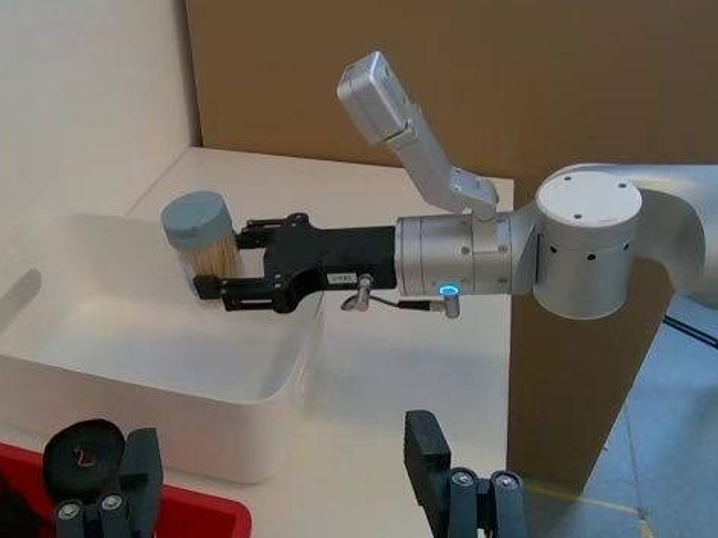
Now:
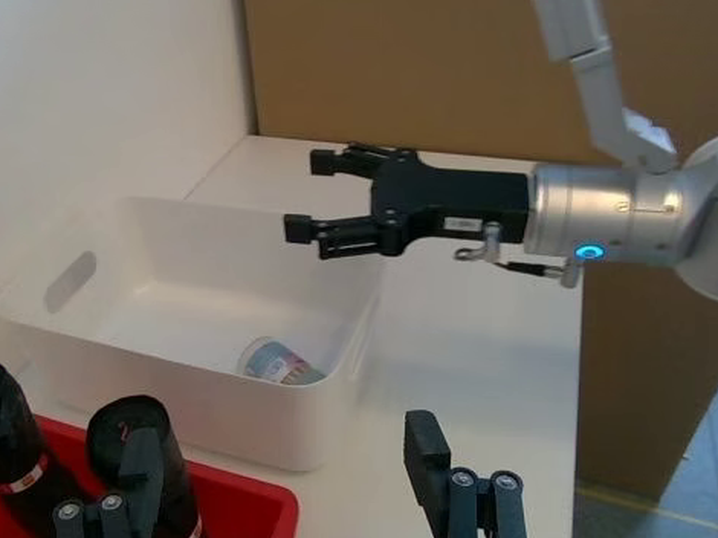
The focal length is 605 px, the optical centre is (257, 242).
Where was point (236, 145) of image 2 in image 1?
[179, 157]
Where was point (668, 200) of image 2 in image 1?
moved
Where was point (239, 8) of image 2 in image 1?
[181, 23]
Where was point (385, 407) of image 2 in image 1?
[329, 418]
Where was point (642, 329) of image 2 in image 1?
[565, 331]
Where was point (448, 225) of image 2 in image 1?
moved
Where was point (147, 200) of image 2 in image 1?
[93, 218]
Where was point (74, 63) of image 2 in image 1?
[16, 80]
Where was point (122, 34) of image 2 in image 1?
[65, 51]
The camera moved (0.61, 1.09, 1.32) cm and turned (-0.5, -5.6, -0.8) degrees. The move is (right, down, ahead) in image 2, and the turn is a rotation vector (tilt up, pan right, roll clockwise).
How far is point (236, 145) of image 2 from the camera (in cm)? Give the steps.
Match in image 1: (179, 157)
Lens distortion: small
With the camera's turn undone = (179, 157) rotated by (0.5, 5.6, 0.8) degrees = (240, 152)
Shift in y = 152 - 145 = 7 px, too small to triangulate
Depth by eye ≈ 94.3 cm
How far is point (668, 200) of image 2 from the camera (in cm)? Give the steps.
Match in image 1: it moved, so can't triangulate
Depth by eye ≈ 32.8 cm
